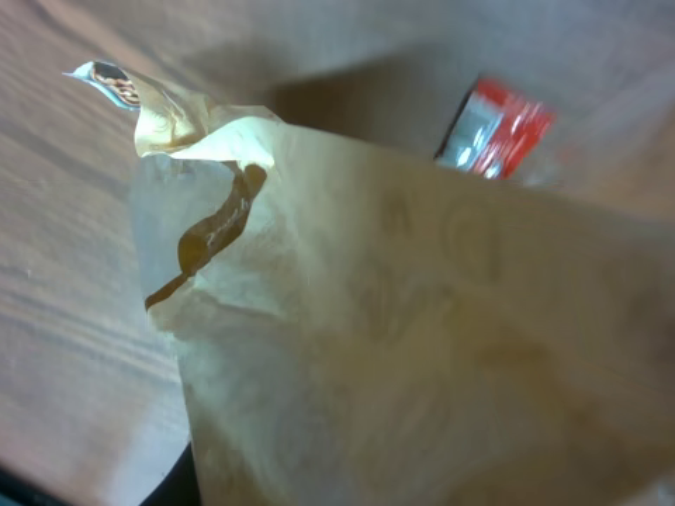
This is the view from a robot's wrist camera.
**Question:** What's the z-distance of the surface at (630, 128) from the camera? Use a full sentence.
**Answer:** The depth of the surface at (630, 128) is 7.7 in.

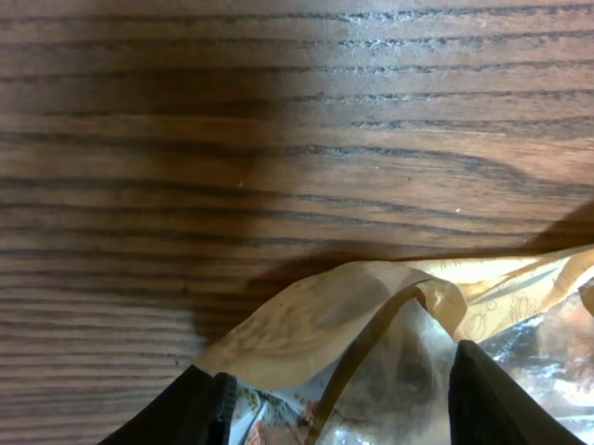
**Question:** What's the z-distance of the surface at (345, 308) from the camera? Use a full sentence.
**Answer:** The depth of the surface at (345, 308) is 3.7 in.

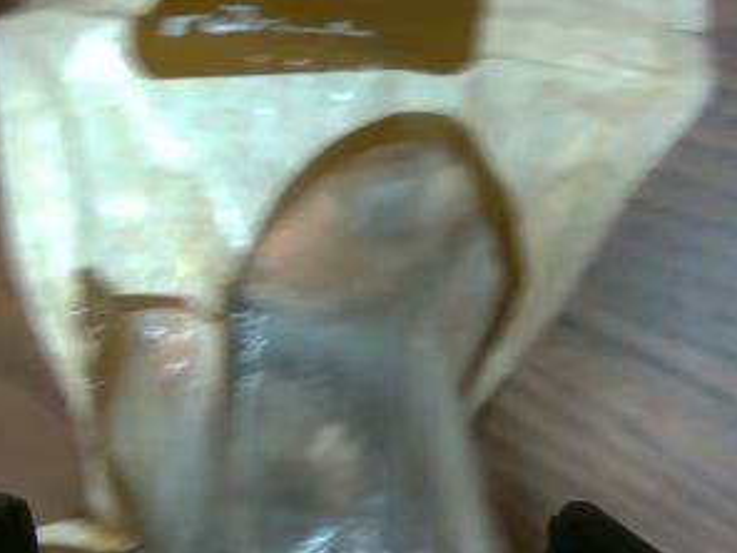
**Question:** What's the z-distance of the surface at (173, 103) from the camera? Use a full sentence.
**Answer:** The depth of the surface at (173, 103) is 6.2 in.

